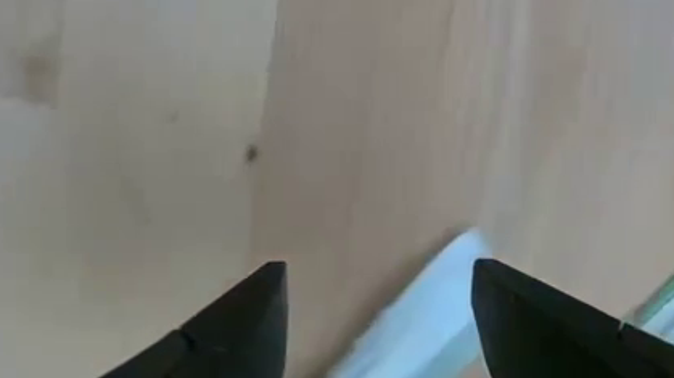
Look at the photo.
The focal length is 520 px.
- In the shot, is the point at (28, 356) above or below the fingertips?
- Below.
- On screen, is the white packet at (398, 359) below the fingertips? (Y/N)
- Y.
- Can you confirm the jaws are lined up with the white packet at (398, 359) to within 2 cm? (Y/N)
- N.
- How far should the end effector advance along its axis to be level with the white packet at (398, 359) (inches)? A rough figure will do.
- 1 in.
